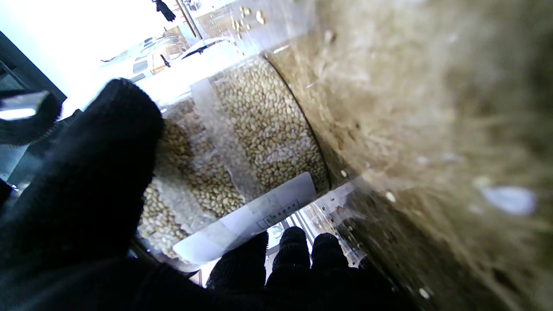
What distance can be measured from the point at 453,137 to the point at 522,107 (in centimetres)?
1.0

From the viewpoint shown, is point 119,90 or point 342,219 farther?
point 342,219

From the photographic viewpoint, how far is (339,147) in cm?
7.7

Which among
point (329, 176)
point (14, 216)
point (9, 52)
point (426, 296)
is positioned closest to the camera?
point (14, 216)

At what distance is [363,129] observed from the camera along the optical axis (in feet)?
0.186

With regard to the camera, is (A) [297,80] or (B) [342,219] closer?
(A) [297,80]

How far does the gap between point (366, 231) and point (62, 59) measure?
426.5 centimetres

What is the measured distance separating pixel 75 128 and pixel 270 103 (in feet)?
0.201

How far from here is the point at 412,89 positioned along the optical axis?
36 mm

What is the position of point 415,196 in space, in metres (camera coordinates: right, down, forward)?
(0.029, 0.008, 0.051)

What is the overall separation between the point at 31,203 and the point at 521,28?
8.6 centimetres

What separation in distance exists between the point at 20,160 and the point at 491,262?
13.341ft

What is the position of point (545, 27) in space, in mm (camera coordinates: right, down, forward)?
(23, -11, 20)

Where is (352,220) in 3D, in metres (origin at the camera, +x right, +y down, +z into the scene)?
(0.033, 0.028, 0.108)

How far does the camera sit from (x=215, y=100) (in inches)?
3.80

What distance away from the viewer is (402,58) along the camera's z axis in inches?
1.38

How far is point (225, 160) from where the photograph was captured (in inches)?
3.44

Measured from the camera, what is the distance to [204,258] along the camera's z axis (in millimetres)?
97

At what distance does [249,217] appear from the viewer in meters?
0.093

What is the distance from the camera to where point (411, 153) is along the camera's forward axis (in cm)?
4.5

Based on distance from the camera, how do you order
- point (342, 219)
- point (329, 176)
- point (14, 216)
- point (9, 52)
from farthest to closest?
point (9, 52) > point (342, 219) > point (329, 176) > point (14, 216)

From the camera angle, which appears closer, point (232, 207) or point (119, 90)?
point (119, 90)

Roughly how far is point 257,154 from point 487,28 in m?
0.075
